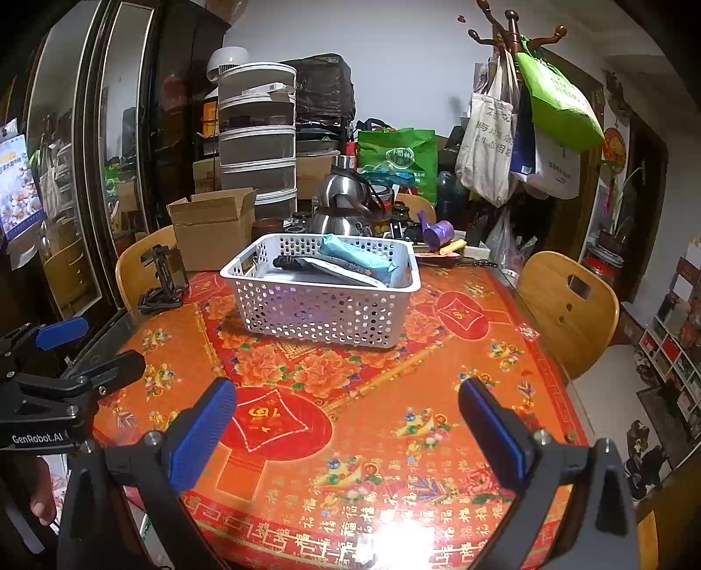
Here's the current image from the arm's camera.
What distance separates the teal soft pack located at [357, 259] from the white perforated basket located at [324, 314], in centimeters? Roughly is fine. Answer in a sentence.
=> The segment joining the teal soft pack located at [357, 259] and the white perforated basket located at [324, 314] has a length of 13 centimeters.
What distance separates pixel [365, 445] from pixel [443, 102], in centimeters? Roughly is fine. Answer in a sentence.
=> The segment joining pixel [365, 445] and pixel [443, 102] has a length of 164 centimeters.
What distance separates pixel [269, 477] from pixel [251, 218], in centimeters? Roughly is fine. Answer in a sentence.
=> The segment joining pixel [269, 477] and pixel [251, 218] has a length of 61 centimeters.
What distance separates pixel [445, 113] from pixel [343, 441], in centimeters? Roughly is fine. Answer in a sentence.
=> The segment joining pixel [445, 113] and pixel [343, 441] has a length of 162 centimeters.
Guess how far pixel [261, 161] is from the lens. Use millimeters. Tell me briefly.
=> Pixel [261, 161] lies at roughly 636 millimeters from the camera.
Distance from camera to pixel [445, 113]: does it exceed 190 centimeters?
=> no
